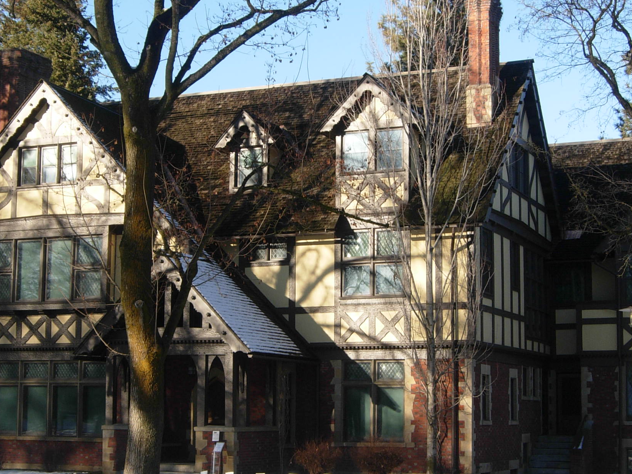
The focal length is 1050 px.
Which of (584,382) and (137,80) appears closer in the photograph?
(137,80)

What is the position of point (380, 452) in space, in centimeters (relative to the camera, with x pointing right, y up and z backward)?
(161, -533, -2607)

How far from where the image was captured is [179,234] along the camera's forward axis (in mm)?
22379

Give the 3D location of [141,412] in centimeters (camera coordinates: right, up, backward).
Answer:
(-293, -295, -1773)

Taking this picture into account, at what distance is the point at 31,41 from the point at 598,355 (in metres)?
32.7

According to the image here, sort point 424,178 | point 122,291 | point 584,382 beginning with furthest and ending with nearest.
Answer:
1. point 584,382
2. point 424,178
3. point 122,291

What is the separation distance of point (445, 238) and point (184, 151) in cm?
901

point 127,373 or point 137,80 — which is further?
point 127,373

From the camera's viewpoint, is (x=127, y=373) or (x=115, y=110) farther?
(x=115, y=110)

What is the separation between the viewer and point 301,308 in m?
27.9

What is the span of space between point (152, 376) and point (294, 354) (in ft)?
28.9

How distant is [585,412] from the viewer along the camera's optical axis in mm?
30285

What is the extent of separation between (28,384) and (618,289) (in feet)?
54.9

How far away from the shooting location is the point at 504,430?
27.8 m

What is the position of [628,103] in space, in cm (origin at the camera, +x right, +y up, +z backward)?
(661, 282, -2208)

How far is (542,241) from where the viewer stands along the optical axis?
102 ft

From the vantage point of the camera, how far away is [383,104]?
26898 millimetres

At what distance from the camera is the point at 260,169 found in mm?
21284

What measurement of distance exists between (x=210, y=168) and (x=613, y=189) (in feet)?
36.5

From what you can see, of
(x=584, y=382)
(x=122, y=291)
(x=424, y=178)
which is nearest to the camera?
(x=122, y=291)

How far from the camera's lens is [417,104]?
26542 millimetres

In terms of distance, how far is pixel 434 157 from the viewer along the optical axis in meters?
25.2

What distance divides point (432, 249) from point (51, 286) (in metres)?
10.2
